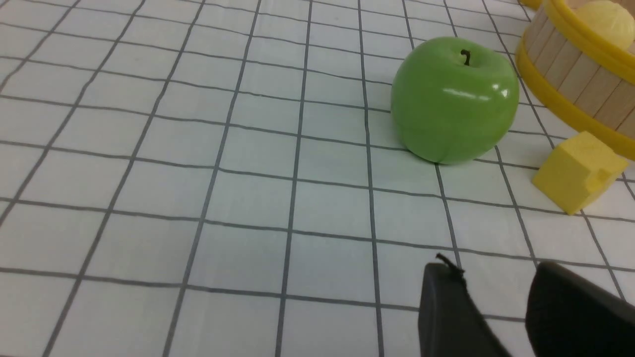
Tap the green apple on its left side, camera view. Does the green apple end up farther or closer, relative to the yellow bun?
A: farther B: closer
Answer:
B
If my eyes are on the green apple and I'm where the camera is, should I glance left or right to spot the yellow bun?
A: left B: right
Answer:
B
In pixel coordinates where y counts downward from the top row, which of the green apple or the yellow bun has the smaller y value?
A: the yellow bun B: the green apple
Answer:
A
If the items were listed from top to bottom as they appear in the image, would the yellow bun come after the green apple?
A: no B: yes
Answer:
A
